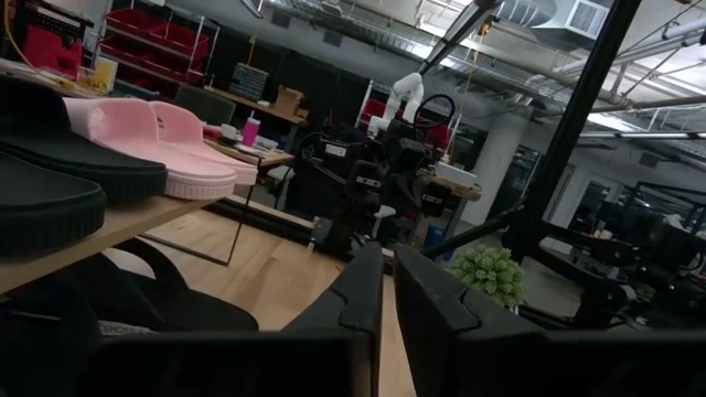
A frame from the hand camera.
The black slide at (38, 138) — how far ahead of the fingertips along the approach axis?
Estimated 18.5 centimeters.

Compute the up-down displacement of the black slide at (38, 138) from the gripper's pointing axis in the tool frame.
Moving 0.7 centimeters up aligns it.

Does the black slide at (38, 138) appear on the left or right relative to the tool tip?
My answer: left.

